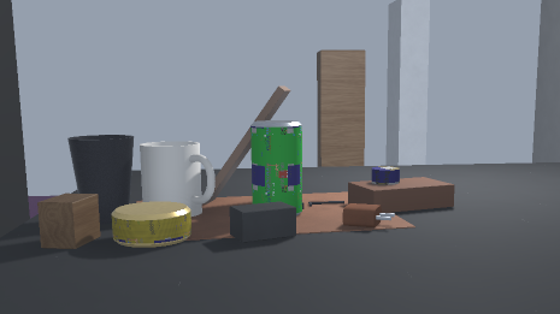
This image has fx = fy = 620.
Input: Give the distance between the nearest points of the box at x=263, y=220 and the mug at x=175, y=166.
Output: 4 inches
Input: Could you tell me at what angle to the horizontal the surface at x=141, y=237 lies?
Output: 89°
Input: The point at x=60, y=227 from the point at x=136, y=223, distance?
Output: 3 inches
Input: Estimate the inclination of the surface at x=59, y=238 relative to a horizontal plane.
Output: 90°
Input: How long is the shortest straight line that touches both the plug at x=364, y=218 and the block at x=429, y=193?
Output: 2 inches
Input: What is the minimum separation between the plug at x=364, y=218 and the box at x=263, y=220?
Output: 3 inches
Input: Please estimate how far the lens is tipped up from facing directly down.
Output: 83°
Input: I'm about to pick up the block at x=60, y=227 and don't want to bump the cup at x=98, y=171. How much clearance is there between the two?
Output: 2 inches
